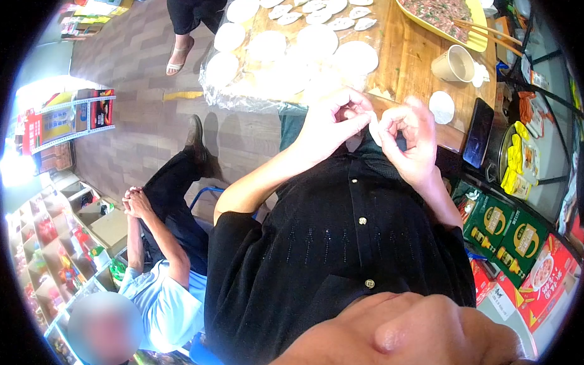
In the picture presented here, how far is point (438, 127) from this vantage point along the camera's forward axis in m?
0.317

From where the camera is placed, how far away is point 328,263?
0.209 metres

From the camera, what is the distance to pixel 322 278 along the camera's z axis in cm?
19.3

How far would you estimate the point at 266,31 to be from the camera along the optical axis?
31.8cm

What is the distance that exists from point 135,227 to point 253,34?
872 mm

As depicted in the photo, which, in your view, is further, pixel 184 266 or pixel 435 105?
pixel 184 266

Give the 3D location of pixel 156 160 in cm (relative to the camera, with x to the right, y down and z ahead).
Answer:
(-106.4, -17.4, 124.4)

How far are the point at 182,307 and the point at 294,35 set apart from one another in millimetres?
788

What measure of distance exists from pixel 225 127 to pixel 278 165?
928 millimetres

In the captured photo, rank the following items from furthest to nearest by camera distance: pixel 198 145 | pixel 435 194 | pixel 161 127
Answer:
pixel 161 127 > pixel 198 145 > pixel 435 194

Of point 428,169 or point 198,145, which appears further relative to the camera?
point 198,145

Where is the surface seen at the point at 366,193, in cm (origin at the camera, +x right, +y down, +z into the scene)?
(11.9, 1.8, 29.4)

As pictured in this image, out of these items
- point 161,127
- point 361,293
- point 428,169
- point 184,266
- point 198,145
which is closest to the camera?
point 361,293

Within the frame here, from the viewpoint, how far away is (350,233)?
239 millimetres

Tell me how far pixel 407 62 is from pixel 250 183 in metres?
0.395

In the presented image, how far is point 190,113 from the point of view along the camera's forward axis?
1097 mm

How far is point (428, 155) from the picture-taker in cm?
18.8

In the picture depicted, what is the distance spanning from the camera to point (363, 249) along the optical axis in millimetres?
216

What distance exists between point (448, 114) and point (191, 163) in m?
1.076

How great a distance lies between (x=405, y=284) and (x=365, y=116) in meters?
0.214

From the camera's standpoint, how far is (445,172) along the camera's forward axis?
78.2 centimetres

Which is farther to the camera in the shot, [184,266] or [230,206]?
[184,266]

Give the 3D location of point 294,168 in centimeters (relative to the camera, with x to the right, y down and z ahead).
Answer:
(0.3, -2.1, 28.2)
